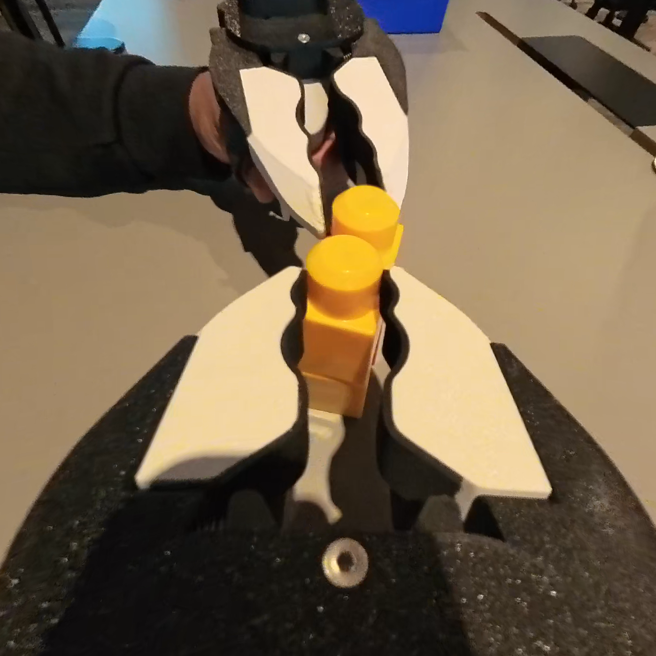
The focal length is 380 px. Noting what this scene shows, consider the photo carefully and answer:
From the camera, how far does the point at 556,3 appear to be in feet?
1.932

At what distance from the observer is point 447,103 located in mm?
385

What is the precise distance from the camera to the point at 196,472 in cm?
6.6

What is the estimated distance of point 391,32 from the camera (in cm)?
49.5

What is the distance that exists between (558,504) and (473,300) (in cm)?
19.3

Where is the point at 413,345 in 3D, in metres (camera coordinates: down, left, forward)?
(0.004, -0.021, 0.089)

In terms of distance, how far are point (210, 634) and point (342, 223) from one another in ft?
0.403

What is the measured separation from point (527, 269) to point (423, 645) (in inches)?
10.04

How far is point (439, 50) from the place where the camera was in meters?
0.467

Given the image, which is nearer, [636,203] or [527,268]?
[527,268]

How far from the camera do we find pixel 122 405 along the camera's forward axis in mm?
77

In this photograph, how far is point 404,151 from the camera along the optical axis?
169 millimetres

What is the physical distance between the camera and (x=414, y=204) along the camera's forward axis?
291mm

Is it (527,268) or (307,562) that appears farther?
(527,268)

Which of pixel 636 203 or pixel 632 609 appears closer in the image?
pixel 632 609

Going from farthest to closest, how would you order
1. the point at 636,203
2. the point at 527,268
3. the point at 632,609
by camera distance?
the point at 636,203, the point at 527,268, the point at 632,609

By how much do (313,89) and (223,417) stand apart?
0.193 meters

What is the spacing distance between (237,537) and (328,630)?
16mm

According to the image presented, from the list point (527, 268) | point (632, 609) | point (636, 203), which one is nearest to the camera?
point (632, 609)

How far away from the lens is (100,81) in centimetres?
25.7

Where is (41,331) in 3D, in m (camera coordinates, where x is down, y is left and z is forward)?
(0.001, 0.164, 0.226)

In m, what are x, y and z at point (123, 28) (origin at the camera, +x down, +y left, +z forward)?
(-0.413, 0.279, 0.499)

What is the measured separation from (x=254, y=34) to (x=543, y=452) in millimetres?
212
